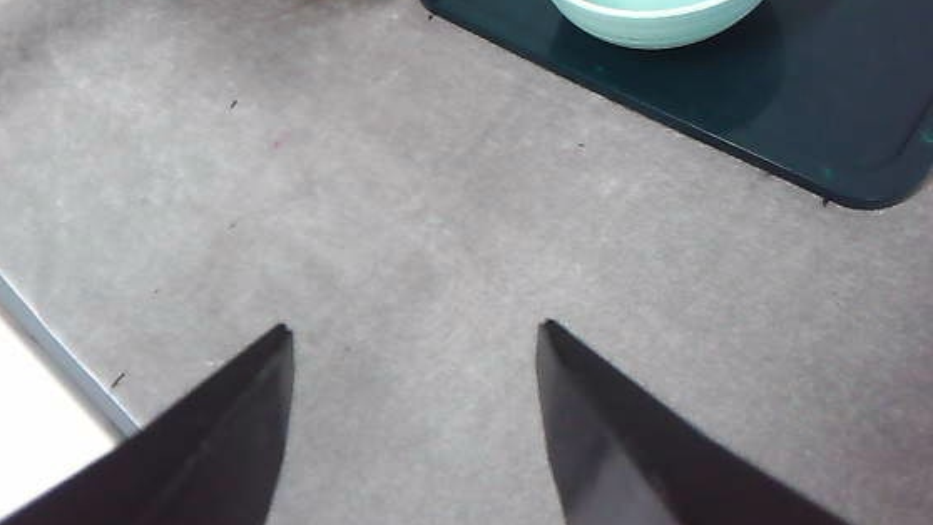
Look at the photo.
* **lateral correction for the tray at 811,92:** Right by 17 cm
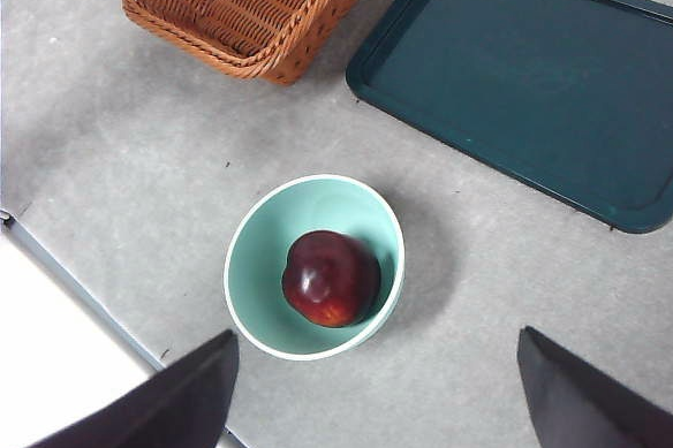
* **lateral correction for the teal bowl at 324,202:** Left by 4 cm
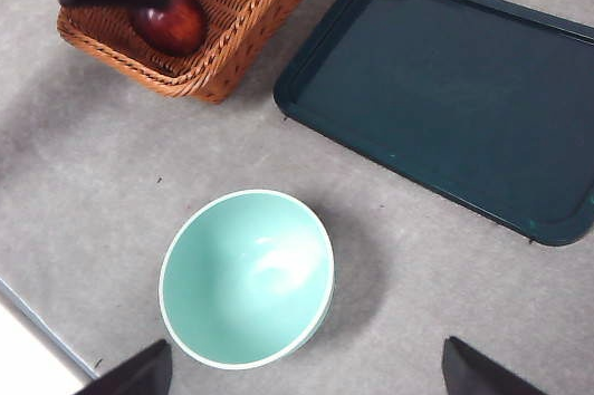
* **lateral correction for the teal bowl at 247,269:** Left by 5 cm
